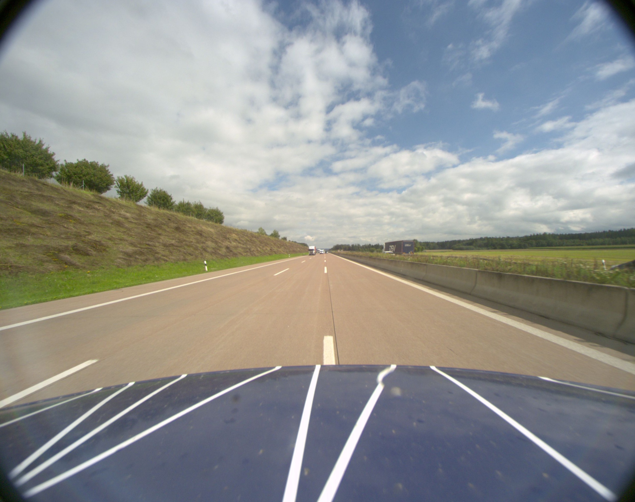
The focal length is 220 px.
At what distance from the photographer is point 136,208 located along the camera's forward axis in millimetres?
31120

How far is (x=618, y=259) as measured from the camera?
4615 centimetres

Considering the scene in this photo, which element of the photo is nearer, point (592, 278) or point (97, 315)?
point (592, 278)

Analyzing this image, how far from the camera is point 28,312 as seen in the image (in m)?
7.17

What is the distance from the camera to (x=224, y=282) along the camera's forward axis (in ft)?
43.6

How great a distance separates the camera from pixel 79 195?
24166mm

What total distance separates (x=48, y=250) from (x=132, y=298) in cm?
1051

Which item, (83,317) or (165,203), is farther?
(165,203)

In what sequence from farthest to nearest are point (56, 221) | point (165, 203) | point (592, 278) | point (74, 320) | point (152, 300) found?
point (165, 203)
point (56, 221)
point (152, 300)
point (74, 320)
point (592, 278)

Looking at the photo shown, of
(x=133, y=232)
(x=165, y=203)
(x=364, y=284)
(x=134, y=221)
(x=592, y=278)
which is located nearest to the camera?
(x=592, y=278)

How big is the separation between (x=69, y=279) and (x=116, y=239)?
876cm

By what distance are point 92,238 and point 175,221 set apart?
19022 millimetres

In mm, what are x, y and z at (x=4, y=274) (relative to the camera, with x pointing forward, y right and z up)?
(10785, -15220, -1002)

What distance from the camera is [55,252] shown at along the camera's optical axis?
45.8ft

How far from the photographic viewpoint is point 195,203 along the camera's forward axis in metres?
57.1

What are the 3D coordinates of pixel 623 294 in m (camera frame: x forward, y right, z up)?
(3.86, 5.28, -0.71)

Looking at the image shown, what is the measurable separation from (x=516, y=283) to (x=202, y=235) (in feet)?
134

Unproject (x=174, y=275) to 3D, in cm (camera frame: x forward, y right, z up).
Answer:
(1888, -1220, -185)

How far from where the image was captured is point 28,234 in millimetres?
14042

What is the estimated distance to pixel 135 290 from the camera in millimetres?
11177

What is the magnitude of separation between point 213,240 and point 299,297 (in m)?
36.5

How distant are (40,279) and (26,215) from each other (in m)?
8.44
